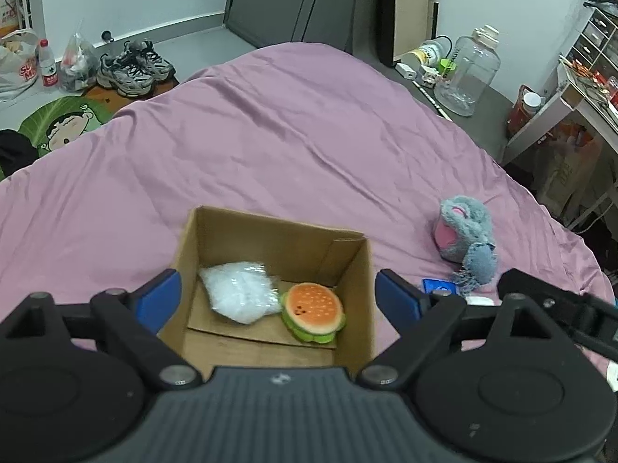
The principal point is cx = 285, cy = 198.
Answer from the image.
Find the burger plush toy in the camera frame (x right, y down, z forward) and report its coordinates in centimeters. (3.1, 10.7, 29.7)
